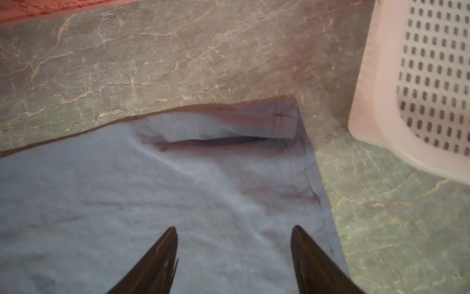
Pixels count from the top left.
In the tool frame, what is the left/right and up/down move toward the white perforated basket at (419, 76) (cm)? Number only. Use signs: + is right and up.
(+21.5, +6.7)
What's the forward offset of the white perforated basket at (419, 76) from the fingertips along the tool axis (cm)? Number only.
13.5
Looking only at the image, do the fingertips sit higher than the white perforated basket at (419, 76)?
no
